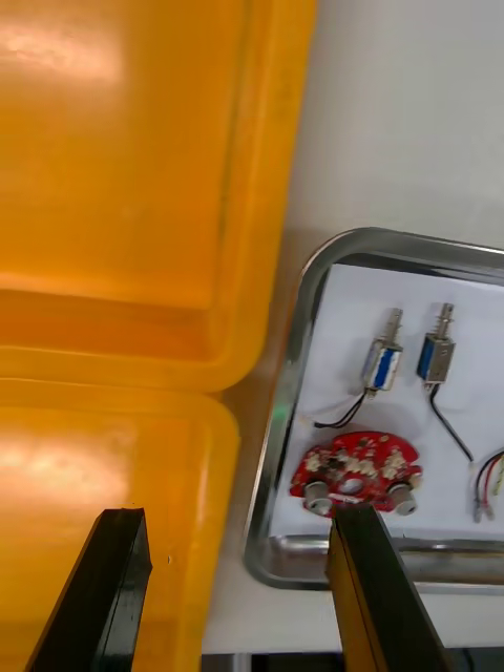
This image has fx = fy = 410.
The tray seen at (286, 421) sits 0.259 m from the camera.
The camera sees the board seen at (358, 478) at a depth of 0.291 m.
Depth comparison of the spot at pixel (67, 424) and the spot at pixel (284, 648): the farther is the spot at pixel (284, 648).
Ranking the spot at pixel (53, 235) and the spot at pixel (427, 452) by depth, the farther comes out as the spot at pixel (427, 452).
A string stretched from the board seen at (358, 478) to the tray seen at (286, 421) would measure 0.080 m.
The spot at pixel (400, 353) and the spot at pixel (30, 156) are 0.245 m apart.
